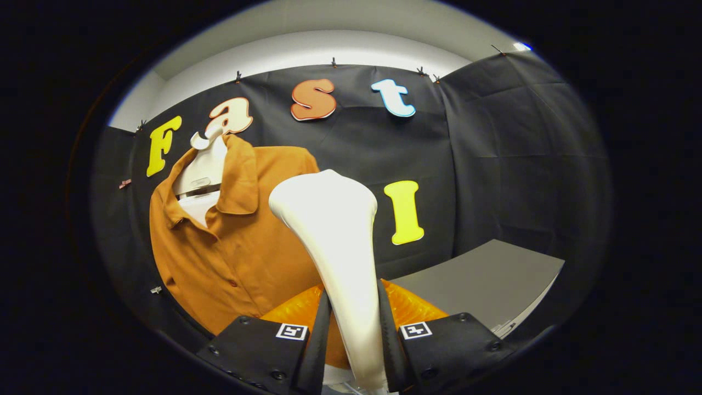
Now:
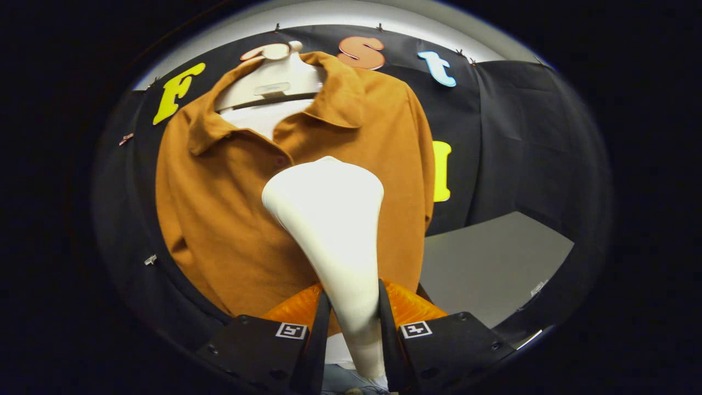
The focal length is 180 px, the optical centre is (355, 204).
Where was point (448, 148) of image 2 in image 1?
[415, 185]
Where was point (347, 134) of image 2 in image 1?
[249, 217]
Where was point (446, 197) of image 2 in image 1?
[420, 236]
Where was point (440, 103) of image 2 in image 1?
[401, 138]
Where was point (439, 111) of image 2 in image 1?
[401, 146]
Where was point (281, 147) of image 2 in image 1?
[211, 231]
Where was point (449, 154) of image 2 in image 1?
[417, 192]
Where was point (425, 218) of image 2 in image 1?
hidden
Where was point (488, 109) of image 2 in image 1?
[457, 132]
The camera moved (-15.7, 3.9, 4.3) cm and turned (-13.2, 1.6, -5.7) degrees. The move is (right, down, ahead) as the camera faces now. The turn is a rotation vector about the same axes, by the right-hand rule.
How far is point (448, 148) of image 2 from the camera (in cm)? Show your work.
Same point in image 1: (415, 185)
Lens distortion: too large to triangulate
Depth by eye ~ 73.1 cm
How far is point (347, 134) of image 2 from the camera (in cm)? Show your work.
Same point in image 1: (249, 217)
Lens distortion: too large to triangulate
Depth by eye ~ 18.1 cm
